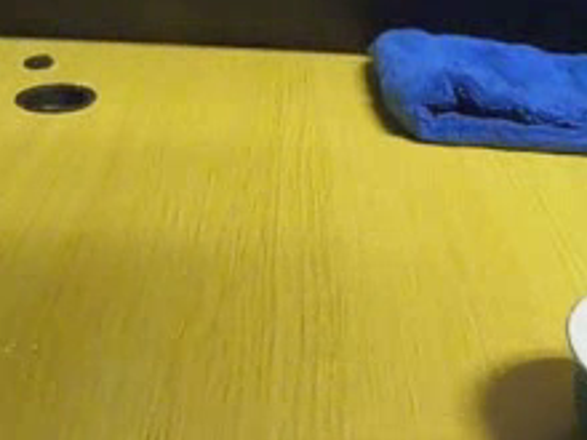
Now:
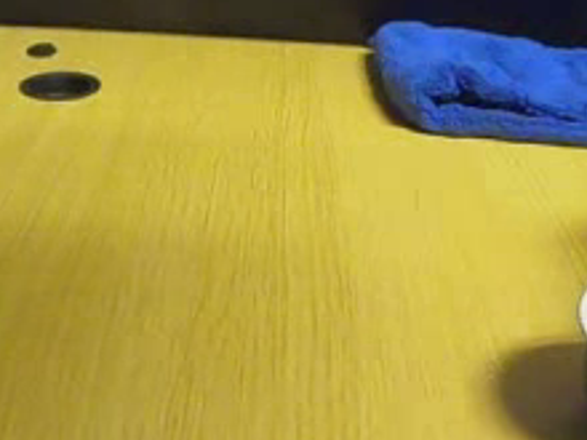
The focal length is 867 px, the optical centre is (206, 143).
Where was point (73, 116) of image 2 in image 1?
[68, 127]
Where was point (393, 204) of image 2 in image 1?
[388, 213]
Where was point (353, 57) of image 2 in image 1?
[351, 66]
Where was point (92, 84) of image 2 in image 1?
[88, 95]
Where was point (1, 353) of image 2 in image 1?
out of view
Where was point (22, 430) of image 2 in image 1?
out of view
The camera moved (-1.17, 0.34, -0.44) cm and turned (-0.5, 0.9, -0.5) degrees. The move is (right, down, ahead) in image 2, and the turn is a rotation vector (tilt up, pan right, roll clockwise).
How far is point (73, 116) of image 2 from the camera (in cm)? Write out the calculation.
Match in image 1: (68, 127)
Lens distortion: small
Without the rotation = (68, 127) rotated by (0.5, -0.9, 0.5) degrees = (54, 118)
Disparity in x = 54 − 73 = -19 px
Pixels from centre = 54 − 206 = -152 px
Depth = (focal length × move right − pixels from centre × move ahead) ÷ disparity = (867 × (-1.17) − (-152) × (-0.44)) ÷ (-19) = (-1014.39 − 66.88) ÷ (-19) = -1081.27 ÷ (-19) = 56.9 cm
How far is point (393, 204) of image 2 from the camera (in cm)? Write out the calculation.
Match in image 1: (388, 213)
Lens distortion: too large to triangulate
Depth by eye ≈ 45.7 cm
